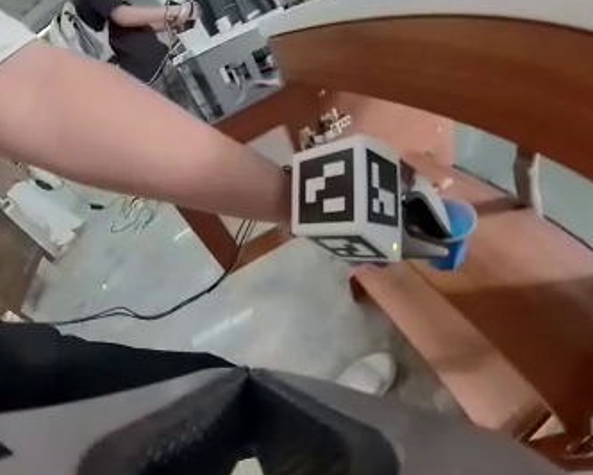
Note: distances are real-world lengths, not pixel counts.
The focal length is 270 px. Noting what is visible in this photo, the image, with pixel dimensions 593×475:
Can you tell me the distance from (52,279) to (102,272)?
681 mm

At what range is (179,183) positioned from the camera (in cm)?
20.6

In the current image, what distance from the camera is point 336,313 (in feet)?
2.790

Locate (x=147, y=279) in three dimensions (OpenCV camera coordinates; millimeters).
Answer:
(-770, 223, 1260)

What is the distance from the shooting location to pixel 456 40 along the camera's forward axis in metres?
0.136

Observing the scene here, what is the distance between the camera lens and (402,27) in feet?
0.534

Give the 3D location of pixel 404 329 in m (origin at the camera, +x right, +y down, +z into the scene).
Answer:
(0.260, 0.217, 0.617)

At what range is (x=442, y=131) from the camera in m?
0.607

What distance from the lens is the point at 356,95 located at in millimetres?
450

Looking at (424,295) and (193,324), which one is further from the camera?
(193,324)

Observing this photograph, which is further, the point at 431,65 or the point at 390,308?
the point at 390,308

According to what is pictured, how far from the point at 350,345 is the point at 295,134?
61.6 centimetres

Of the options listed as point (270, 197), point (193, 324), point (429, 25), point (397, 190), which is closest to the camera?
point (429, 25)

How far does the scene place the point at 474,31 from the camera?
0.402ft

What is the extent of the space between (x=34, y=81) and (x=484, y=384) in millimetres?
805

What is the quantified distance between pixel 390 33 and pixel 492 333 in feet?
1.139

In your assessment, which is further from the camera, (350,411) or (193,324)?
(193,324)

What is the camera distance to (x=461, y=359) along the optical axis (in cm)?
53.3

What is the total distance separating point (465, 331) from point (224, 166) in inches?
25.04

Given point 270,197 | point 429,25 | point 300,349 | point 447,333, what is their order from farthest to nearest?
1. point 300,349
2. point 447,333
3. point 270,197
4. point 429,25

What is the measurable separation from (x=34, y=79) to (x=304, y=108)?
0.362m

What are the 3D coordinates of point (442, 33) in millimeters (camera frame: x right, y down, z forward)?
(97, -128, 141)

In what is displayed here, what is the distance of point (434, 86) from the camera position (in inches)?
6.85
